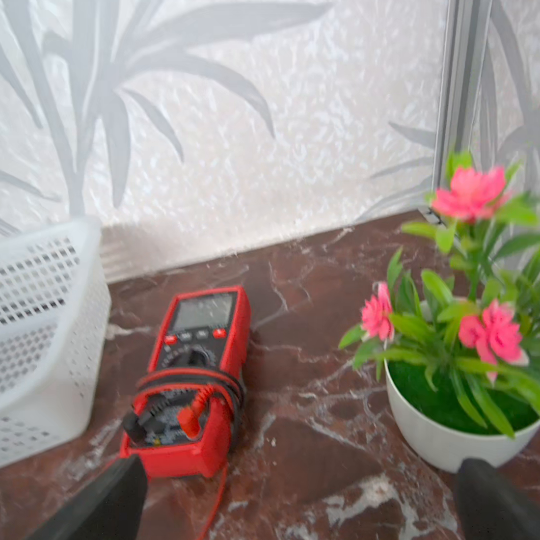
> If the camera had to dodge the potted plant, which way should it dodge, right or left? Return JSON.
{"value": "left"}
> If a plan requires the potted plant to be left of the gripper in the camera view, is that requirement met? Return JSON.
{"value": "no"}
